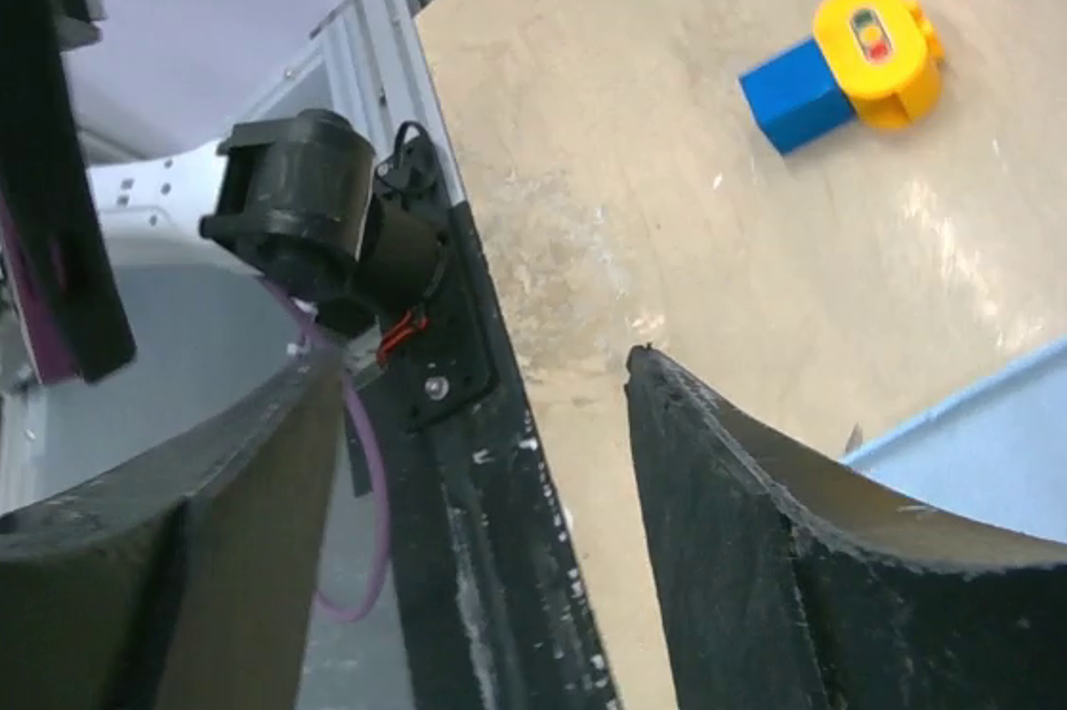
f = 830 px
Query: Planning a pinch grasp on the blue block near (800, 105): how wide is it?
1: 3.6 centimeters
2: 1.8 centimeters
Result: 1: 3.6 centimeters
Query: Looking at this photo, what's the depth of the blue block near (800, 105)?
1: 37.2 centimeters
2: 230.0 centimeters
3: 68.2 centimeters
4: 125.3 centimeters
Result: 1: 37.2 centimeters
